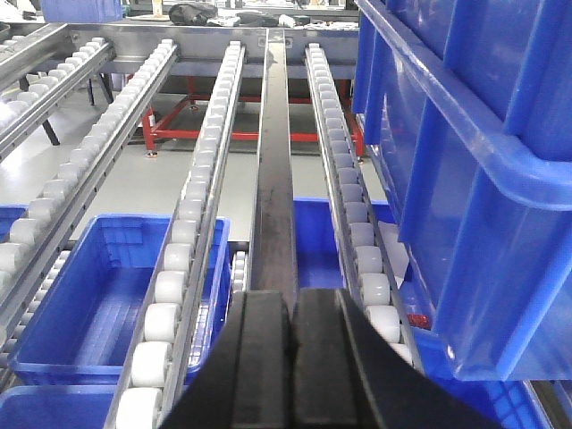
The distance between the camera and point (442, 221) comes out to 308 mm.
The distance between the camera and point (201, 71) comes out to 953 mm.
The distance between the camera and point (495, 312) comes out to 249 mm.
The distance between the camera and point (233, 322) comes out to 100 mm.
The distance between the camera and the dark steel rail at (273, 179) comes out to 481 mm.
